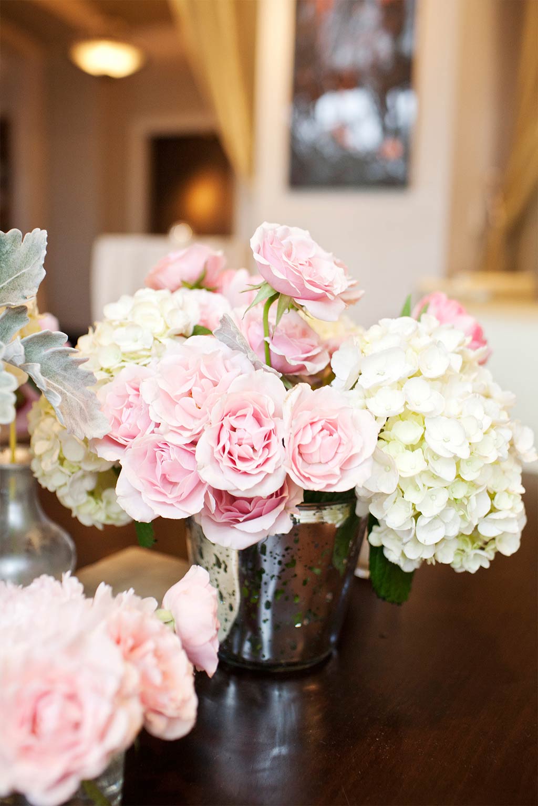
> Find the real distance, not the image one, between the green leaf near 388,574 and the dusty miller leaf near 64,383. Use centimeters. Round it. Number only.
24
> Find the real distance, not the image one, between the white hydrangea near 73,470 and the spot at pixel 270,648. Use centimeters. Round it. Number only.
17
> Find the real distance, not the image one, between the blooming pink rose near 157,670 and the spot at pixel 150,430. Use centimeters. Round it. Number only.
17
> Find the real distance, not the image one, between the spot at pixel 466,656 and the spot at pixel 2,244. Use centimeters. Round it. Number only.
42
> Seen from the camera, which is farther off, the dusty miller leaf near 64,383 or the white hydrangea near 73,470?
white hydrangea
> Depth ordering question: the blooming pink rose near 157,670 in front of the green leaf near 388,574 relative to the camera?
Yes
